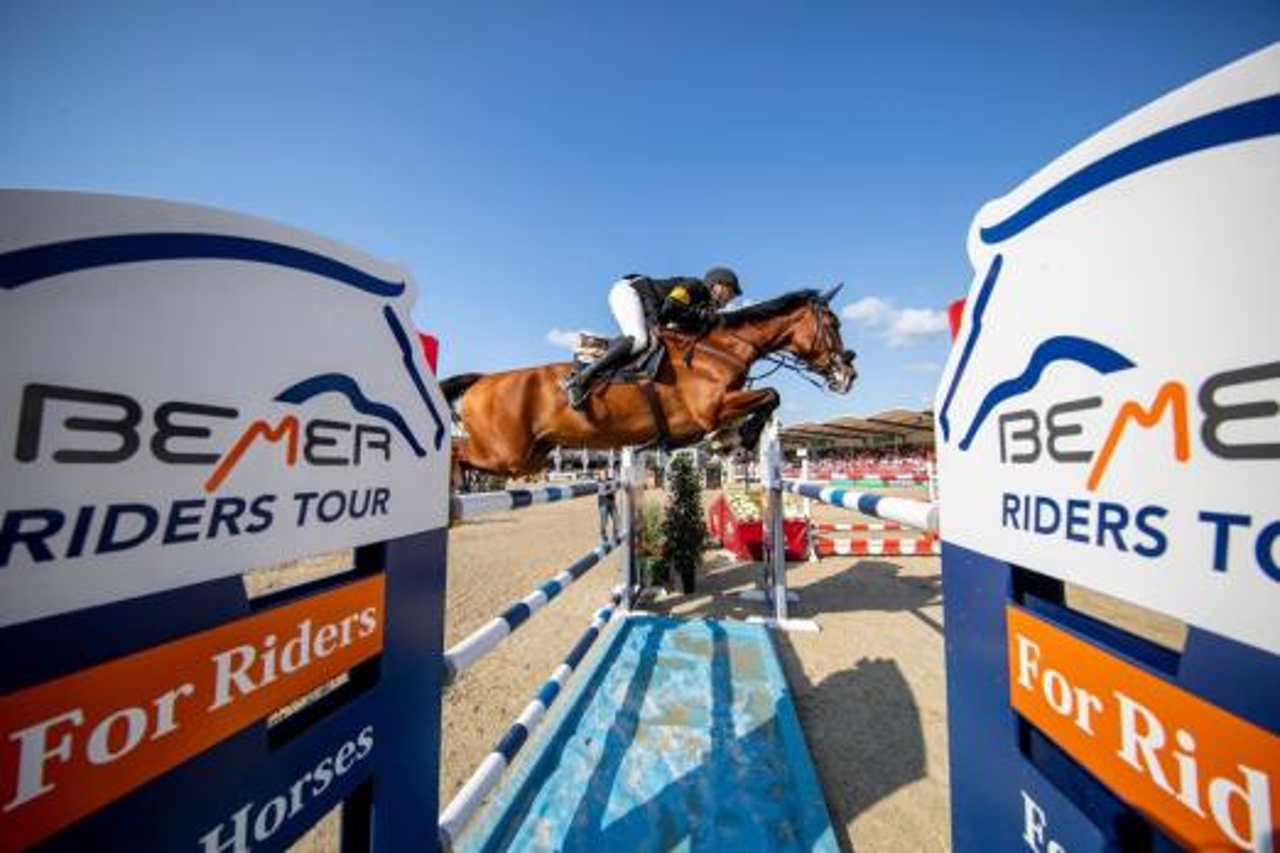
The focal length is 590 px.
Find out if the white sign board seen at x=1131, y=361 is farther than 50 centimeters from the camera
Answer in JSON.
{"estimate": true}

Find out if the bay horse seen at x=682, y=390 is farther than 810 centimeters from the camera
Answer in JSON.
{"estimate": false}

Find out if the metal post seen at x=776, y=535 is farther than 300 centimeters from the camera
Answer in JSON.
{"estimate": true}

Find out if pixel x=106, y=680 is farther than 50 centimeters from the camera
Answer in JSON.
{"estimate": true}

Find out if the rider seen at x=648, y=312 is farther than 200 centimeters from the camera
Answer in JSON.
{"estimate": true}

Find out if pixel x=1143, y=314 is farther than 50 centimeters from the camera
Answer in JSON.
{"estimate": true}

